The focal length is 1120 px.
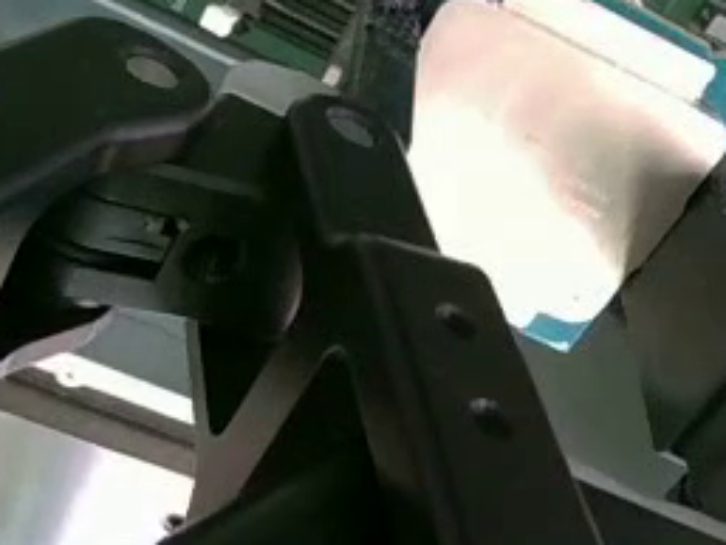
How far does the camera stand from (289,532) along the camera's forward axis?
7.5 cm

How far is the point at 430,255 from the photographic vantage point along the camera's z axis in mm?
97

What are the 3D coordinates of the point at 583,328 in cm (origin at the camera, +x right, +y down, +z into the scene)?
(3.4, 0.9, 16.9)

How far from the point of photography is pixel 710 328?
138 millimetres

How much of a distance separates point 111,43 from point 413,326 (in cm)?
4.4

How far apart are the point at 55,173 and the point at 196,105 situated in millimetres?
19

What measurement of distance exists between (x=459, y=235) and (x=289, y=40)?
18.3 cm

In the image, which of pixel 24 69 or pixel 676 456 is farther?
pixel 676 456

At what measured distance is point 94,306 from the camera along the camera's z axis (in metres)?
0.109

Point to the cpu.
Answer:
(557,179)

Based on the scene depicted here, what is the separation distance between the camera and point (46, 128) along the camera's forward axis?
0.094m

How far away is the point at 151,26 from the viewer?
0.321m

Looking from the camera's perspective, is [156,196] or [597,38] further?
[597,38]

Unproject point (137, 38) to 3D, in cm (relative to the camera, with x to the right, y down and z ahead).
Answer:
(-2.2, -2.3, 11.2)

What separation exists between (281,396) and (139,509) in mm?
367

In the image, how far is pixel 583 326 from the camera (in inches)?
6.64

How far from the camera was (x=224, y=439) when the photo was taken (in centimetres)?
10.8
